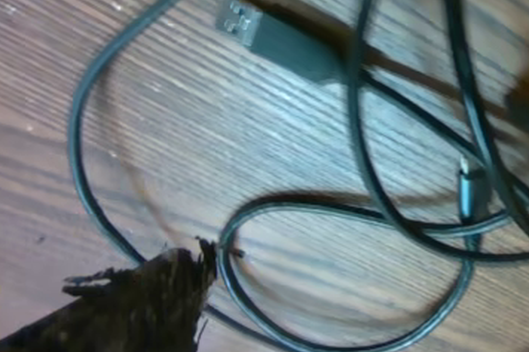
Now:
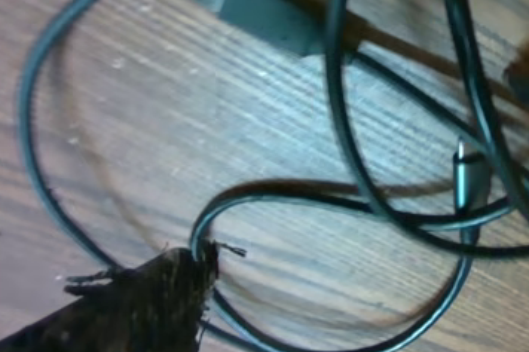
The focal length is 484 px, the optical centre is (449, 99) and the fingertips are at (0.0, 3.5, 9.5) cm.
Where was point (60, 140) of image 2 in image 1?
[103, 154]
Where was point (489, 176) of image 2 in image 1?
[490, 189]
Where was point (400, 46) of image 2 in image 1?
[410, 74]
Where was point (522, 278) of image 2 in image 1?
[522, 280]
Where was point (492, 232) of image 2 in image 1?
[495, 239]
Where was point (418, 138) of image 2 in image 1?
[426, 155]
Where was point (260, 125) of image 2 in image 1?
[284, 142]
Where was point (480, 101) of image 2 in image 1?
[481, 125]
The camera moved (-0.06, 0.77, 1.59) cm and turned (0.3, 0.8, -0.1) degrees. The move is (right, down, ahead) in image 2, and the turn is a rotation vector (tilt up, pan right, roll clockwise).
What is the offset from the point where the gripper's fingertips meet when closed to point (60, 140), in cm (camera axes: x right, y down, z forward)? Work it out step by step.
Same point in image 1: (103, 154)
Lens distortion: small
With the camera's turn undone = (103, 154) rotated by (-0.3, -0.8, 0.1) degrees = (92, 157)
Parallax in x = 92 − 60 = 32 px
Pixels from centre = 92 − 449 = -357 px
Depth = (focal length × move right − pixels from centre × move ahead) ÷ parallax = (484 × (-0.06) − (-357) × 1.59) ÷ 32 = (-29.04 − (-567.63)) ÷ 32 = 538.59 ÷ 32 = 16.8 cm
Right of the camera ≈ -13.7 cm
Down from the camera ≈ 1.5 cm
Offset = (right, down, depth) − fingertips = (-13.7, 1.5, 16.8) − (0.0, 3.5, 9.5) = (-13.7, -2.0, 7.3) cm
Between the fingers? no
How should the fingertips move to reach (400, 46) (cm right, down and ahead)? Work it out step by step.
Same point in image 1: (410, 74)
Lens distortion: small
With the camera's turn undone = (410, 74) rotated by (-0.3, -0.8, 0.1) degrees = (403, 76)
Parallax in y = 76 − 46 = 30 px
Pixels from centre = 76 − 99 = -23 px
Depth = (focal length × move down − pixels from centre × move ahead) ÷ parallax = (484 × 0.77 − (-23) × 1.59) ÷ 30 = (372.68 − (-36.57)) ÷ 30 = 409.25 ÷ 30 = 13.6 cm
Right of the camera = (x − centre x) × depth ÷ focal length = (400 − 449) × 13.6 ÷ 484 = -1.4 cm
Down from the camera = (y − centre y) × depth ÷ focal length = (46 − 99) × 13.6 ÷ 484 = -1.5 cm
Offset = (right, down, depth) − fingertips = (-1.4, -1.5, 13.6) − (0.0, 3.5, 9.5) = (-1.4, -5.0, 4.1) cm
Between the fingers? no
